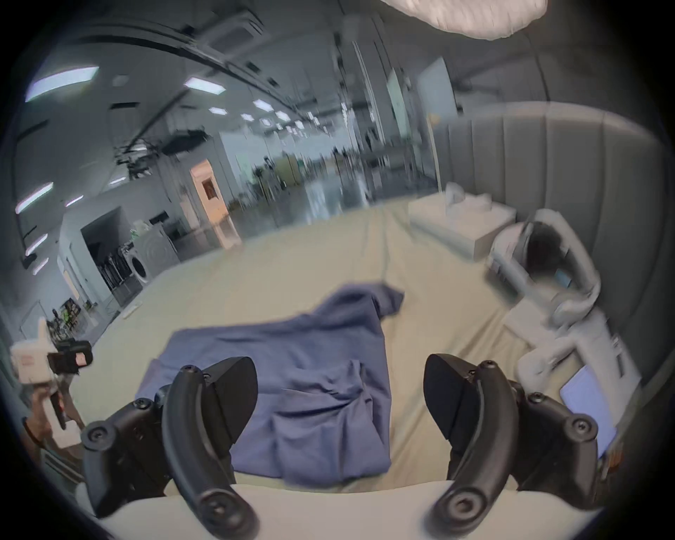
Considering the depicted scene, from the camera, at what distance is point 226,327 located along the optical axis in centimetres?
40.5

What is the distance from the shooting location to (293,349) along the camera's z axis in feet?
1.05

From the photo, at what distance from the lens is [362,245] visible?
22.92 inches

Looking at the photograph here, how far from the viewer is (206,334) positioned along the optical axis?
1.309 ft

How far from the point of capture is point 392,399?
21.6cm

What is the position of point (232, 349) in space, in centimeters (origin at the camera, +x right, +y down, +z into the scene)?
(-21.2, 16.1, 34.8)

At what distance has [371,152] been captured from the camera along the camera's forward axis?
8.521 feet

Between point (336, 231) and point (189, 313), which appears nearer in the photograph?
point (189, 313)

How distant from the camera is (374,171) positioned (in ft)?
11.20

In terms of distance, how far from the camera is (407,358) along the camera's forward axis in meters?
0.26

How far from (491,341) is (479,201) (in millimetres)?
406

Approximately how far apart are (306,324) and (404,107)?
13.049 feet

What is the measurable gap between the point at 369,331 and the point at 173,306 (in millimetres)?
721

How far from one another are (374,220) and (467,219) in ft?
1.16

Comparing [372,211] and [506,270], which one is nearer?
[506,270]

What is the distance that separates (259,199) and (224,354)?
694.1cm

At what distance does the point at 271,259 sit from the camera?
673mm

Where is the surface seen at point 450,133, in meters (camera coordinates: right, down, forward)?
(0.437, -0.526, 0.572)

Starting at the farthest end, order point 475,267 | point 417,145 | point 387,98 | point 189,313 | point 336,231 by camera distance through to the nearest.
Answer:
point 387,98, point 417,145, point 336,231, point 189,313, point 475,267

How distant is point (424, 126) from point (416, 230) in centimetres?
336.6

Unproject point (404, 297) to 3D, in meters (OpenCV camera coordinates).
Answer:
(0.124, 0.051, 0.359)

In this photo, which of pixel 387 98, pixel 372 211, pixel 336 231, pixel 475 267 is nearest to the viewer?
pixel 475 267
